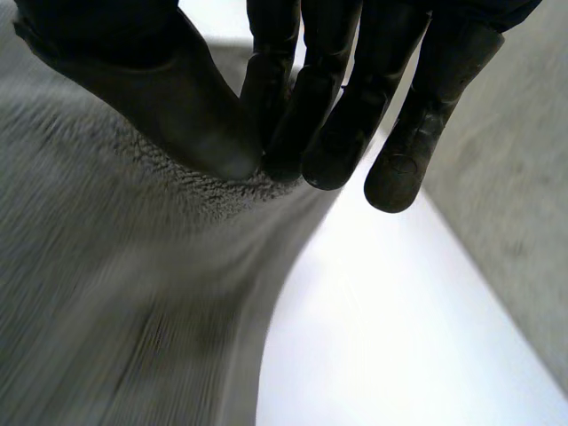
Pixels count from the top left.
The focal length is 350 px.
Checking: how far is point 499,324 from my camera right now?
Answer: Roughly 55.4 centimetres from the viewpoint.
Range to point 335,257?
Answer: It's about 41.5 centimetres away.
Estimate the camera's range to point 485,376.
Answer: Maybe 45.3 centimetres.
Depth to point 408,324, please.
Answer: Maybe 42.3 centimetres.
i need the depth for point 547,298
Answer: Somewhere near 55.7 centimetres.
Kindly provide the distance between point 363,238 and point 335,257.
Answer: Best guess: 7.8 centimetres.
Does the gap between the lens and point 363,238 exceed 100 centimetres?
Answer: no
Estimate how far from the lens point 550,34 is.
Answer: 54.0 centimetres or so.
